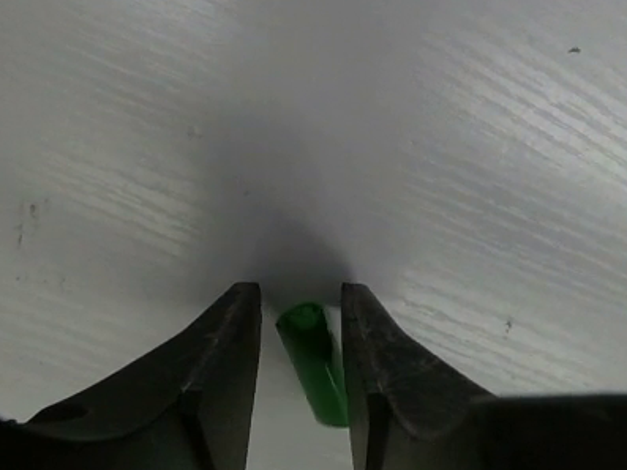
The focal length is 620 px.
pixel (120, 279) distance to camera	147 mm
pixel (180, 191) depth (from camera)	139 mm
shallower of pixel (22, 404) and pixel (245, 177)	Pixel (245, 177)
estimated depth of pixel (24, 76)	128 mm
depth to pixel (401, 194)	140 mm
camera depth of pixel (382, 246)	145 mm
